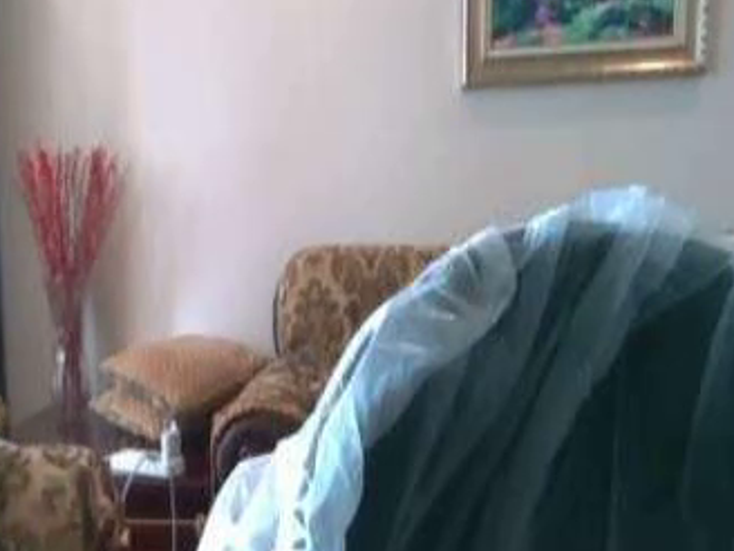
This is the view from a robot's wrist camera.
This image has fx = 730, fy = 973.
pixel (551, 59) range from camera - 2.7 metres.
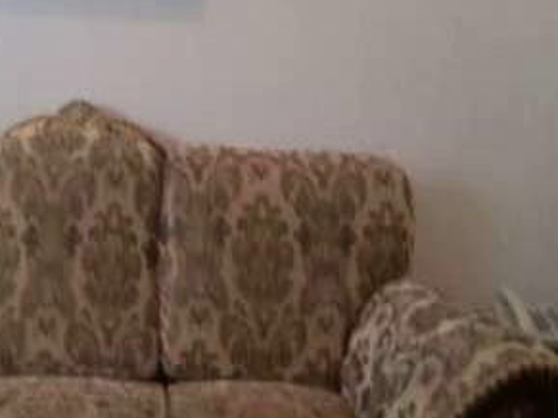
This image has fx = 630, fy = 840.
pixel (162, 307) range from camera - 1.8 metres.
